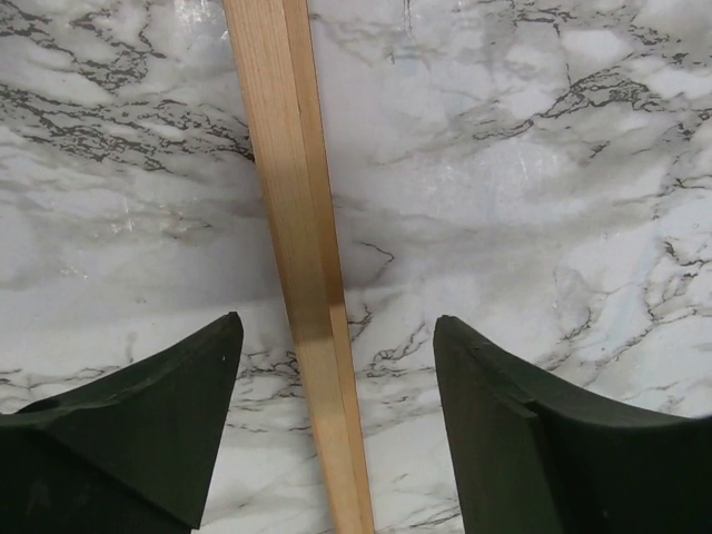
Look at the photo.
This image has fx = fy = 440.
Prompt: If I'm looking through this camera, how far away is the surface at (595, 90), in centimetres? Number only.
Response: 14.5

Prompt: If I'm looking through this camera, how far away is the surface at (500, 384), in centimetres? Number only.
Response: 8.8

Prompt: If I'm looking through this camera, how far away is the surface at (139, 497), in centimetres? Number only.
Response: 7.8

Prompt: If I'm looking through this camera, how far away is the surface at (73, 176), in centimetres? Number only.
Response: 13.4

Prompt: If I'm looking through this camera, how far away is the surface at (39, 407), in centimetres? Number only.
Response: 8.1

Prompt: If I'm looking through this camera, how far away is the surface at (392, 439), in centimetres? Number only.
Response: 21.6

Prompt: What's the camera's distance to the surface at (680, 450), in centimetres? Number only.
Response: 4.3

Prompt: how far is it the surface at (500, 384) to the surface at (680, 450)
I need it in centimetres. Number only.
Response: 4.6

